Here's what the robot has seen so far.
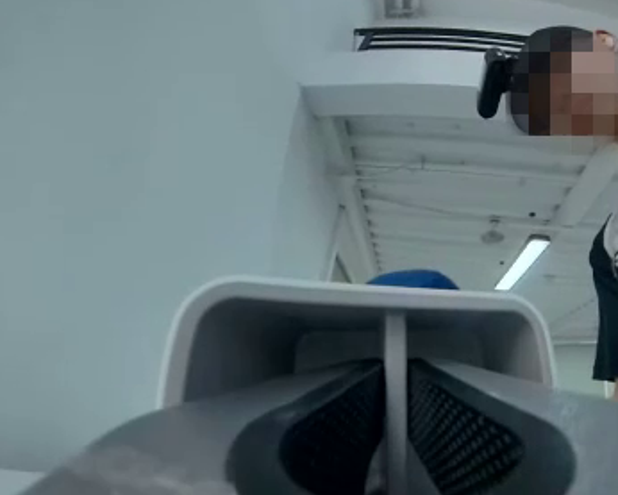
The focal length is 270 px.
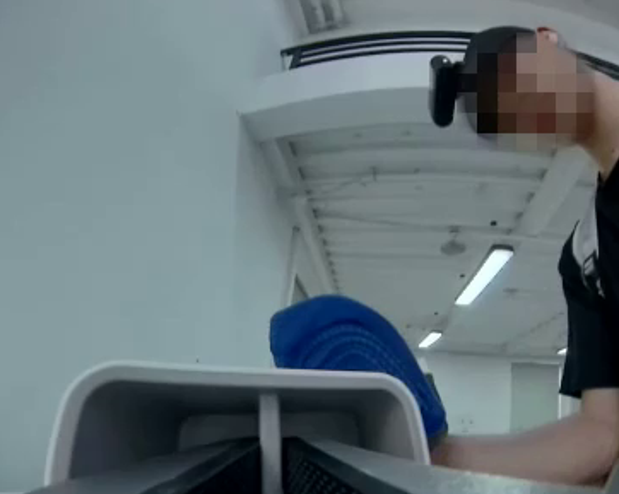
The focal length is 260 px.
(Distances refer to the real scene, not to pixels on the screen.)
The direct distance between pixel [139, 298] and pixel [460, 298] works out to 2.81 meters.
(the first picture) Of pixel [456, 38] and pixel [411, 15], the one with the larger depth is pixel [411, 15].
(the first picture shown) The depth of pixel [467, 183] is 1.78 meters.
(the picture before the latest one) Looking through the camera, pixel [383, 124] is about 1.63 meters away.
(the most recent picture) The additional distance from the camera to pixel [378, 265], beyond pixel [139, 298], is 2.25 meters.
